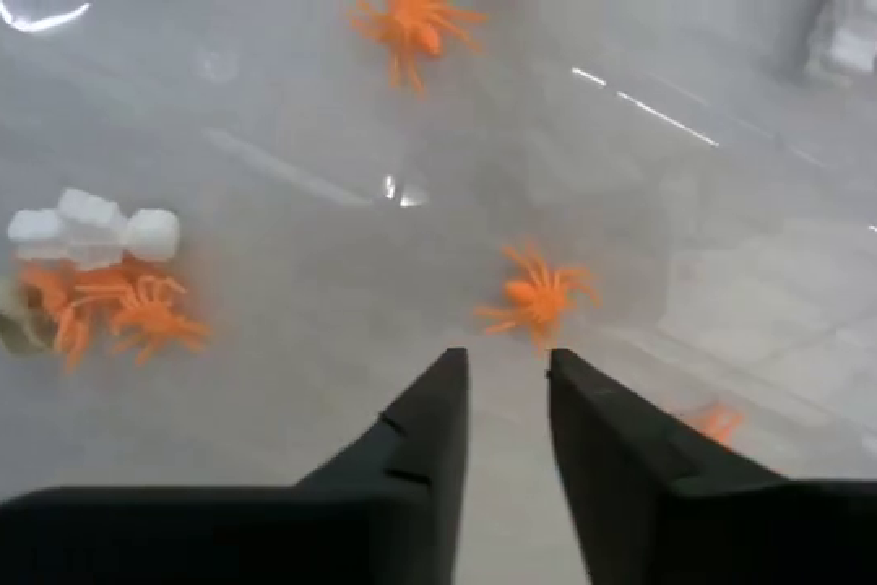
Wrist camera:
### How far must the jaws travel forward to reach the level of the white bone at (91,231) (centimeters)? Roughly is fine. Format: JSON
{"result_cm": 3}

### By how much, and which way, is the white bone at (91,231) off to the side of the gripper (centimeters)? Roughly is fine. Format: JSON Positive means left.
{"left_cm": 10}

